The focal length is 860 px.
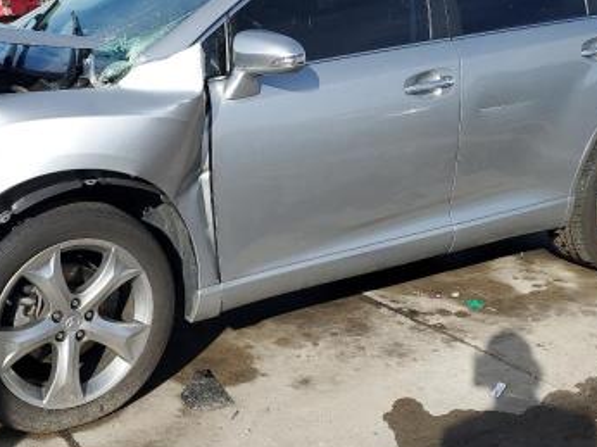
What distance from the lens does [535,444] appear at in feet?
10.5

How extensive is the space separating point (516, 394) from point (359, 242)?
84 centimetres

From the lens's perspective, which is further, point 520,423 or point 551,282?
point 551,282

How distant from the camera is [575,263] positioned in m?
4.90

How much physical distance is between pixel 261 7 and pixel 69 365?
5.00ft

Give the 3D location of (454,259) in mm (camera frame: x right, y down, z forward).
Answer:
(868, 197, 4987)

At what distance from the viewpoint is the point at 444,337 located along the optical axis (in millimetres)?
3988

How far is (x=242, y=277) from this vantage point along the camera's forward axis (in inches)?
132

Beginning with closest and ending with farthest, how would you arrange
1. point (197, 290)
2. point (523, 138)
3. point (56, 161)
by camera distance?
point (56, 161) < point (197, 290) < point (523, 138)

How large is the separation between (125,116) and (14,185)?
465 millimetres

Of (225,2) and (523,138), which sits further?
(523,138)

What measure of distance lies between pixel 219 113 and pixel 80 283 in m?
0.80

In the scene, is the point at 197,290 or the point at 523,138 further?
the point at 523,138

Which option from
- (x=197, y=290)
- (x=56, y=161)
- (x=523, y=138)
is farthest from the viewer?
(x=523, y=138)

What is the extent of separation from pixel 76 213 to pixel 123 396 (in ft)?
2.49

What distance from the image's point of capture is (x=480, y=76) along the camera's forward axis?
3797mm

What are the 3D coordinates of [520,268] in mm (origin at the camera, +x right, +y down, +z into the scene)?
(1196, 237, 4875)

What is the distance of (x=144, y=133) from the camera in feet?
9.69

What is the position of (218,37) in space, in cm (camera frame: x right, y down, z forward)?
(-30, -70, 318)

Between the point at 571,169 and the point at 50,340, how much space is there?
2.66 meters

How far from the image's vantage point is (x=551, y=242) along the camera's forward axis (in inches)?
207

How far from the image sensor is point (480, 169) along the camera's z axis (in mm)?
3941

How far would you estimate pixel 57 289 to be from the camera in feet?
9.55
